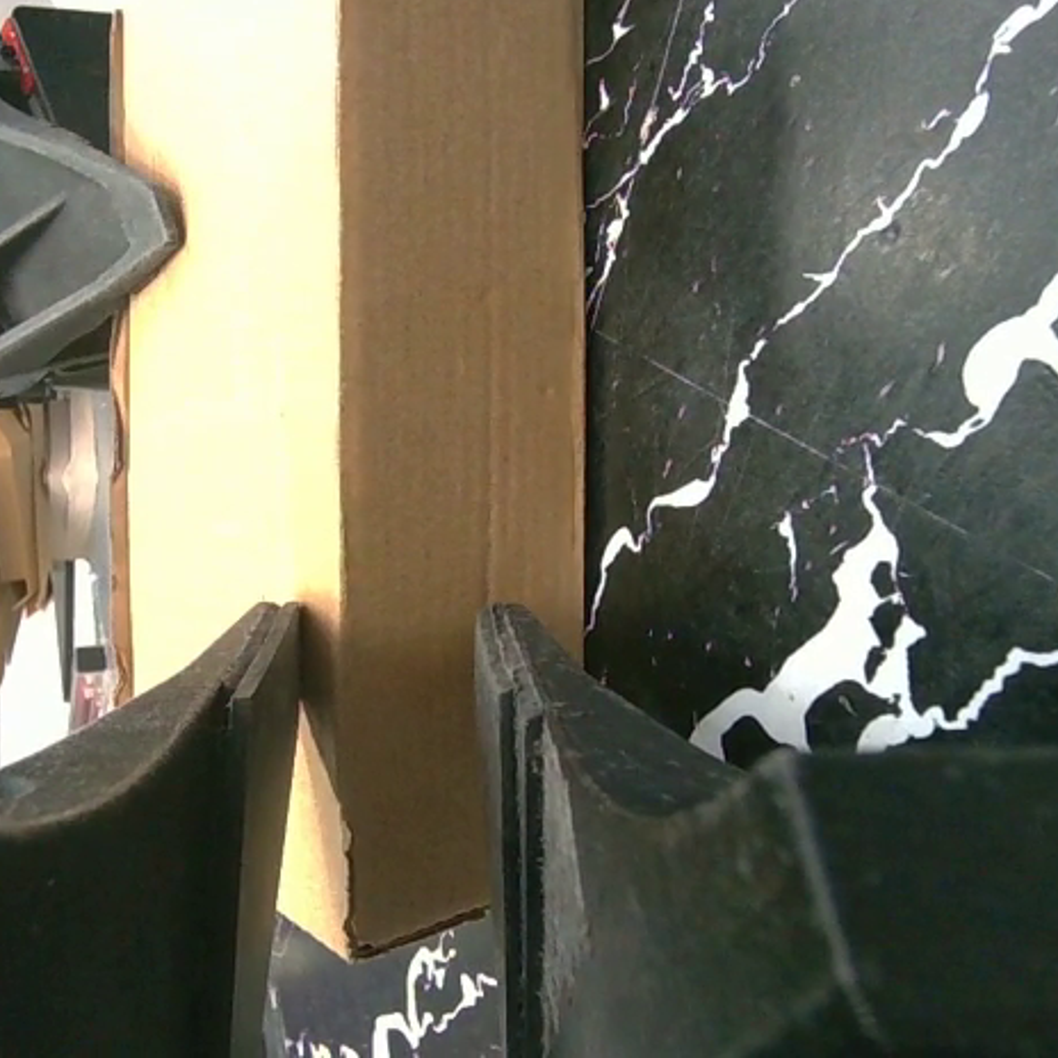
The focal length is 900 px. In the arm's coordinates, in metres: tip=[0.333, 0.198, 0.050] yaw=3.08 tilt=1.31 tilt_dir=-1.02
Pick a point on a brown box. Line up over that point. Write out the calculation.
Brown box: at (356, 345)
Where the gripper would land: (579, 613)
Offset right in the image: about 0.013 m (as if seen from straight overhead; perspective puts the point's pixel left of the landing spot)
Offset up in the image: about 0.042 m
Image right, in the arm's axes = (cos(yaw), sin(yaw)) = (cos(3.08), sin(3.08)) = (-0.998, 0.062)
Image up, in the arm's axes = (-sin(yaw), cos(yaw)) = (-0.062, -0.998)
Move = offset right * image right + offset up * image up = 0.013 * (-0.998, 0.062) + 0.042 * (-0.062, -0.998) = (-0.016, -0.041) m
Target = tip + move = (0.333, 0.198) + (-0.016, -0.041) = (0.317, 0.157) m
Length of the move = sqrt((-0.016)^2 + (-0.041)^2) = 0.044 m
Lined up before moving (within 0.02 m)? 0.044 >= 0.02, so no
